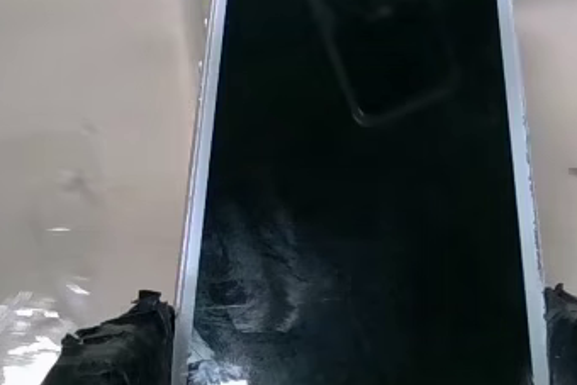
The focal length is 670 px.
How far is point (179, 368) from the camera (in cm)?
9.7
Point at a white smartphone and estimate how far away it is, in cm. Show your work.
Pixel: (364, 190)
Endpoints: (185, 213), (534, 221)
Apparent size = √((534 - 185)² + (221 - 213)²) = 349 px
Actual size ≈ 5.5 cm
Depth = focal length · actual size / apparent size = 670 · 5.5 / 349 = 10.6 cm
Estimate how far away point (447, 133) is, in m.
0.11
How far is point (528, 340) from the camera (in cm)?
9.6
